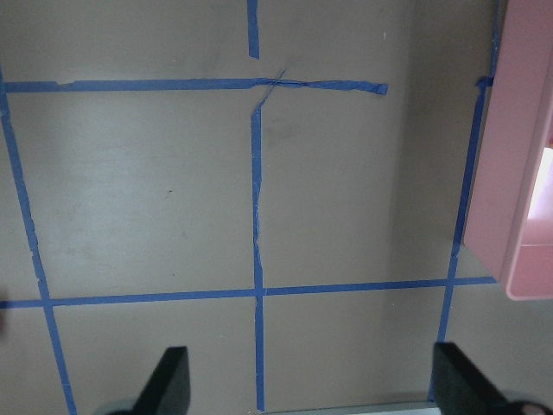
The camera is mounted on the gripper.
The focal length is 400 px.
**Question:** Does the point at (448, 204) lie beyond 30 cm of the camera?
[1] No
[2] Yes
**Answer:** [2] Yes

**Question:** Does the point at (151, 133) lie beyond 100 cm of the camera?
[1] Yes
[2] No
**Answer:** [2] No

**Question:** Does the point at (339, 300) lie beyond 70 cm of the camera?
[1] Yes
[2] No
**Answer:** [2] No

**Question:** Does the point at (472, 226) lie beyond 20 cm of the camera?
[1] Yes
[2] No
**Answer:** [1] Yes

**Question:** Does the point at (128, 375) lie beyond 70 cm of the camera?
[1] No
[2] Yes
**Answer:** [1] No

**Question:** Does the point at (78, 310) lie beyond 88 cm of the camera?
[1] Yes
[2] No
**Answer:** [2] No

